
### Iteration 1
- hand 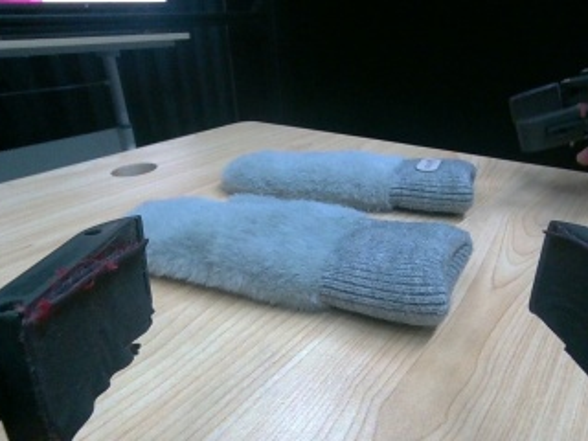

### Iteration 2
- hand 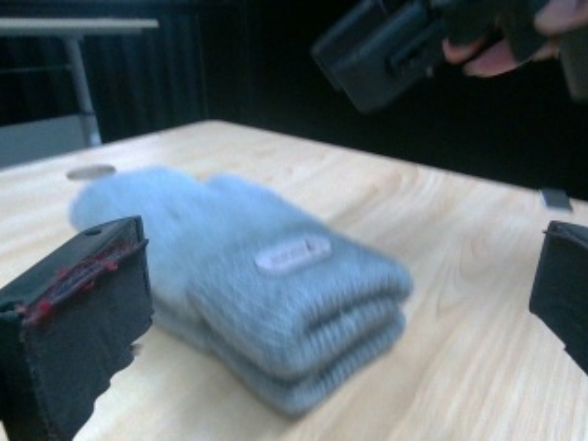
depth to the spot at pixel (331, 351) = 16.4 centimetres
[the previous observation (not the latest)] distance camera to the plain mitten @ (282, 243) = 22.3 centimetres
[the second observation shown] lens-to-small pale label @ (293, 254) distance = 17.5 centimetres
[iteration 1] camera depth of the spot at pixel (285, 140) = 54.2 centimetres
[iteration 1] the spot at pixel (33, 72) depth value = 144.1 centimetres
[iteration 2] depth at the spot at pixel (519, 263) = 28.1 centimetres
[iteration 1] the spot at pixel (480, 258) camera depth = 25.0 centimetres
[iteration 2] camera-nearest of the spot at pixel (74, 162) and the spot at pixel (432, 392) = the spot at pixel (432, 392)
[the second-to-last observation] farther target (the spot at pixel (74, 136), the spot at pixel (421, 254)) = the spot at pixel (74, 136)
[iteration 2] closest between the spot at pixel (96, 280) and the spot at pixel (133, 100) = the spot at pixel (96, 280)
